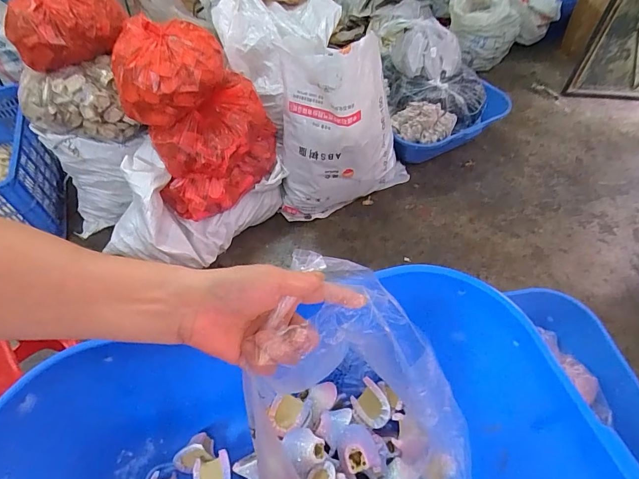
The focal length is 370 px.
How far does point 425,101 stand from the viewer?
4.630 ft

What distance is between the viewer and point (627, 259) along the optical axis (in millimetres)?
1226

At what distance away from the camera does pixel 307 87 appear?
108.2cm

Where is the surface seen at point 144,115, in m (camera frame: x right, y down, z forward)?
(-0.474, -0.337, 0.991)

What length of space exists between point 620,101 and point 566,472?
2.144 meters

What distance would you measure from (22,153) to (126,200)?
0.398 meters

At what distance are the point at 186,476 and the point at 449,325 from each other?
1.299ft

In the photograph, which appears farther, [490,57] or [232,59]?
[490,57]

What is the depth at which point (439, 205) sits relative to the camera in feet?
4.570

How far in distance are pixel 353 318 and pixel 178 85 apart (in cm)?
91.9

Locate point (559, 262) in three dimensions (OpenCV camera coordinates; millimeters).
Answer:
(770, 72, 1216)

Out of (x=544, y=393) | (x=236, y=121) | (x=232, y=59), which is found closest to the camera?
(x=544, y=393)

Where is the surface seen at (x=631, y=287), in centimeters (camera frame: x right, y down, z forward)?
(96.6, 15.0, 117.7)

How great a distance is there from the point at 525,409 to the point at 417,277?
18.3 cm

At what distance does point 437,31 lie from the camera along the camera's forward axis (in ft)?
4.715

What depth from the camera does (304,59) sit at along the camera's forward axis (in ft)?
3.370

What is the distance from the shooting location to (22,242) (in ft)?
0.817

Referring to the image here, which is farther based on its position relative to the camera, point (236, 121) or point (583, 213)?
point (583, 213)

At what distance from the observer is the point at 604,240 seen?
127.8 cm

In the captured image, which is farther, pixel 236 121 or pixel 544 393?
pixel 236 121

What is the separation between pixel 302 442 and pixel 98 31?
117.9cm

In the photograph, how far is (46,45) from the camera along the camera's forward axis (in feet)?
3.205

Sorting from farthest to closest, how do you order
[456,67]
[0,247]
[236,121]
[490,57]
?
[490,57] > [456,67] > [236,121] > [0,247]
